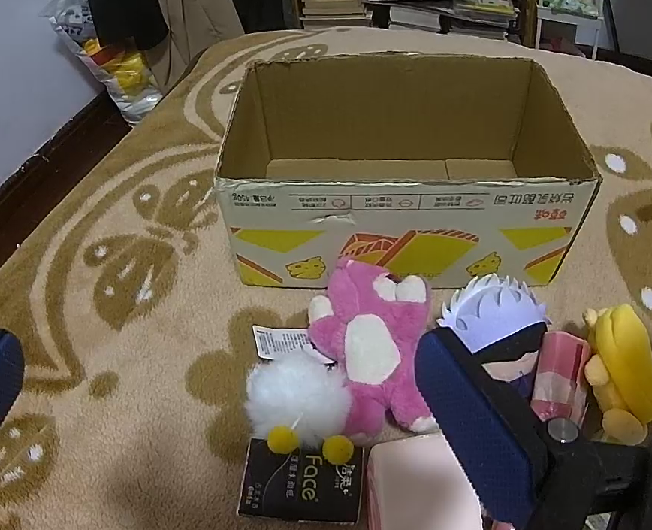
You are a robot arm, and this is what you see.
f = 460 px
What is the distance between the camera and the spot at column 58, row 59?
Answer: 106.3 cm
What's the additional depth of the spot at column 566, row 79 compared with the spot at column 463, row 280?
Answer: 19.3 cm
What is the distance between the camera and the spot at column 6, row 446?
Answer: 27.1 cm
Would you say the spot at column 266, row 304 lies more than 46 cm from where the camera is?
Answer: No
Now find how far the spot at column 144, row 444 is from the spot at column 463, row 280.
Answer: 24.7 cm
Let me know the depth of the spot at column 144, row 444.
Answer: 26.5 cm
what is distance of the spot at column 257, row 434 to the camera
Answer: 25.6 cm
